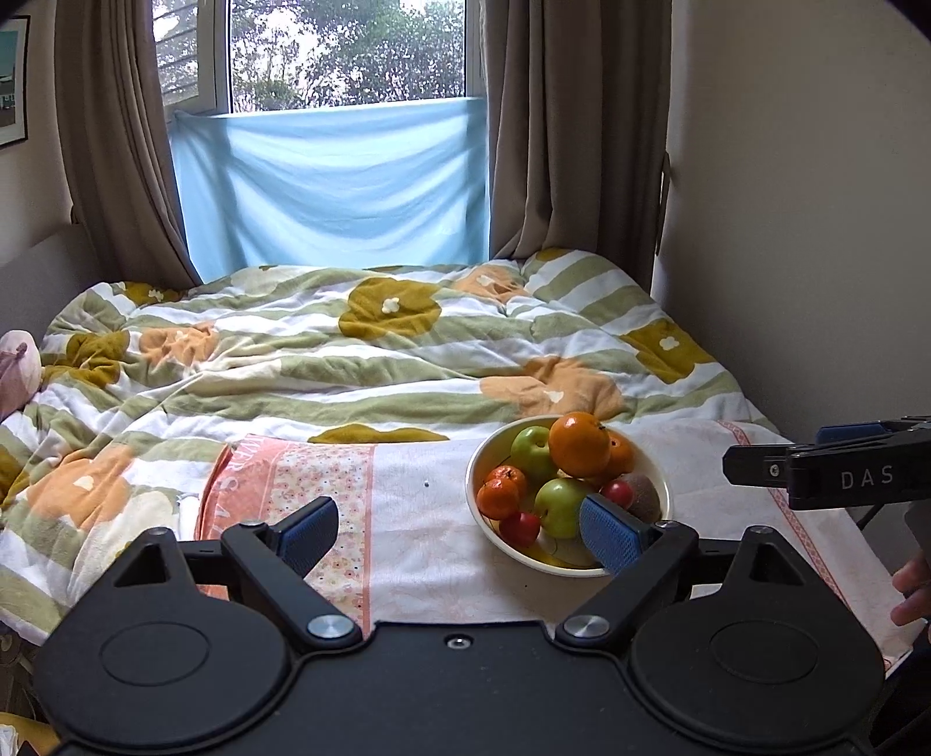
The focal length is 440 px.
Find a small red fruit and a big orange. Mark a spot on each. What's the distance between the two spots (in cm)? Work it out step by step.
Small red fruit: pixel (522, 528), depth ≈ 35.6 cm
Big orange: pixel (580, 442), depth ≈ 35.6 cm
Difference in the image plane ≈ 8.8 cm
Depth difference = 35.6 − 35.6 = 0.0 cm
Straight-line distance = √(difference in the image plane² + depth difference²) = √(8.8² + 0.0²) = 8.8 cm
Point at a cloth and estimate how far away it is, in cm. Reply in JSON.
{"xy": [576, 77], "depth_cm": 97.9}
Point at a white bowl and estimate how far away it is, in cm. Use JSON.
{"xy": [493, 452], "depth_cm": 43.3}
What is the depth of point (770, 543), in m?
0.079
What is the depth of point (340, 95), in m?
1.180
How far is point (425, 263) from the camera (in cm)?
154.8
